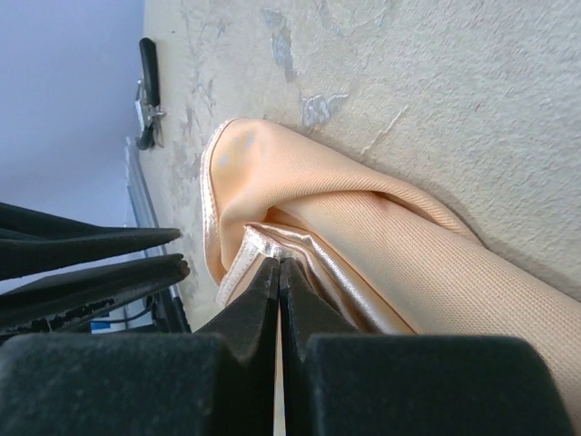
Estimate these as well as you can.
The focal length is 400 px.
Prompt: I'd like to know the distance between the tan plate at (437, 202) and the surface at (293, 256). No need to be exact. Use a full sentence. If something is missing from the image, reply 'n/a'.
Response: n/a

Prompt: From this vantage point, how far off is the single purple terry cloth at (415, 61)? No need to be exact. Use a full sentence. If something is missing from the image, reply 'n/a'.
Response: n/a

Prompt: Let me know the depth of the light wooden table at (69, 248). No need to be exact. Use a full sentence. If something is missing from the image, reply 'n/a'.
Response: n/a

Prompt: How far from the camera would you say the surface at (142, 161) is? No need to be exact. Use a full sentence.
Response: The camera is separated from the surface at (142, 161) by 19 in.

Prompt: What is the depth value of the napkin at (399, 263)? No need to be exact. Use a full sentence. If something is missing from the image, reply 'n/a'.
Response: The camera is separated from the napkin at (399, 263) by 4 in.

